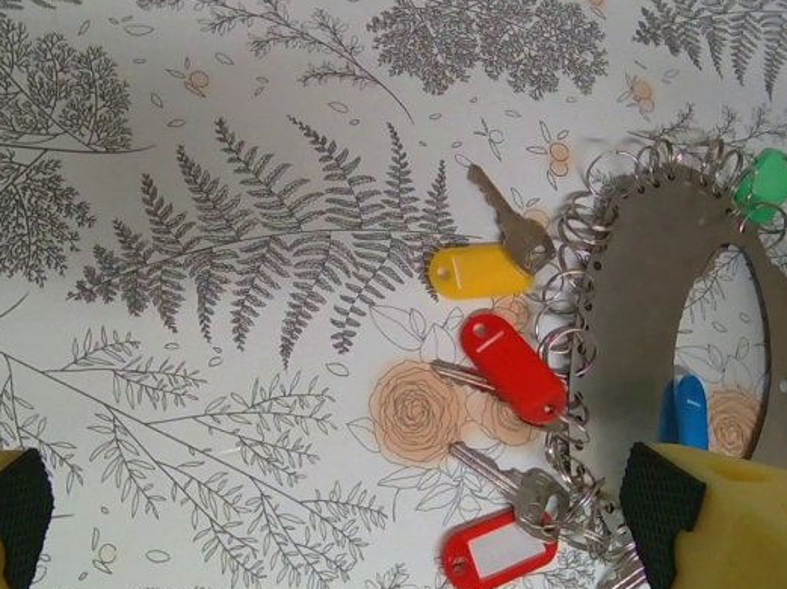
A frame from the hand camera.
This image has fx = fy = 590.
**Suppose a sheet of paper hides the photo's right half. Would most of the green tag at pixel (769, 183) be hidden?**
yes

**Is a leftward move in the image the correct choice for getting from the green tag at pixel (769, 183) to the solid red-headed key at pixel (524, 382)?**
yes

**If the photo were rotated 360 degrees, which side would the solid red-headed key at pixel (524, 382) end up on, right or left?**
right

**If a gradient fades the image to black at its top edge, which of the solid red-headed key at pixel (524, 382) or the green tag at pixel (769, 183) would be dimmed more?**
the green tag

